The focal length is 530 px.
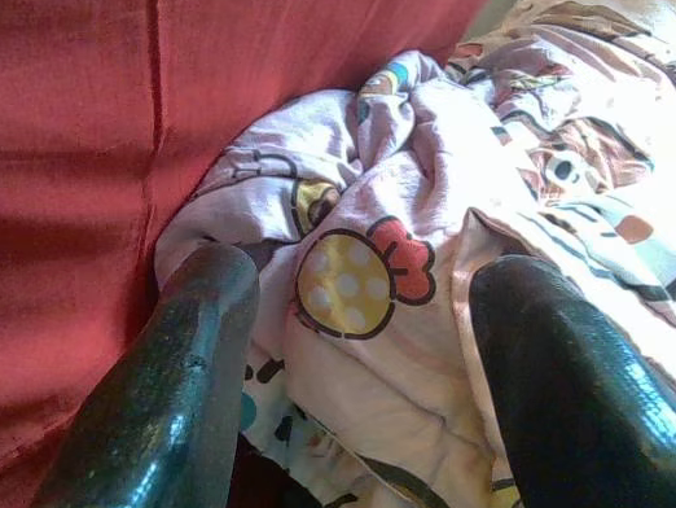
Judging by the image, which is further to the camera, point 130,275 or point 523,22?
point 523,22

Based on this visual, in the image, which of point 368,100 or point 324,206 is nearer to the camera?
point 324,206

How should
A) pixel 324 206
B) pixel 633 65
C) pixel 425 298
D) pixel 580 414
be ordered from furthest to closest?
pixel 633 65, pixel 324 206, pixel 425 298, pixel 580 414

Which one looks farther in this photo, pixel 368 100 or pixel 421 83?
pixel 421 83

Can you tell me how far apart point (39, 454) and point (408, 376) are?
0.221 m

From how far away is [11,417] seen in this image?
0.858 feet

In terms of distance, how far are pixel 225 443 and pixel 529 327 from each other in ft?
0.159

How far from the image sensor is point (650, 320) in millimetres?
317

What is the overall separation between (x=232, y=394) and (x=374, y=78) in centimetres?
45.4

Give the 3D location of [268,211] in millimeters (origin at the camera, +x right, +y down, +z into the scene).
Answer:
(-47, -28, 351)

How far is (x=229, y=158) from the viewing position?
0.369m

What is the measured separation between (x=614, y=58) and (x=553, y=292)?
30.92 inches

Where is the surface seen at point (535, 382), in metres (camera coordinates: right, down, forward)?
(0.029, 0.019, 0.078)

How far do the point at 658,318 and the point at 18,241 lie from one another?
351mm

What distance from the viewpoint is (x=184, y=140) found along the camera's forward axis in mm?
289

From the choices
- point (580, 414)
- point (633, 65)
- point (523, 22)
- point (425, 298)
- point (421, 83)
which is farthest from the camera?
point (523, 22)

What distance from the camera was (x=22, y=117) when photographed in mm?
176

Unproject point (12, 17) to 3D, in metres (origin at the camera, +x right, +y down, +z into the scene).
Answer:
(-0.099, -0.072, 0.153)

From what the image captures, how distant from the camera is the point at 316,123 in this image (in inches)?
16.31

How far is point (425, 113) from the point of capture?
44.0 centimetres

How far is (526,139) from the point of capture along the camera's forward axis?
56.2 centimetres

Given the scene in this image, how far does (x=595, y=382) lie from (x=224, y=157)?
33.8cm

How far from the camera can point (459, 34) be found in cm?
70.6
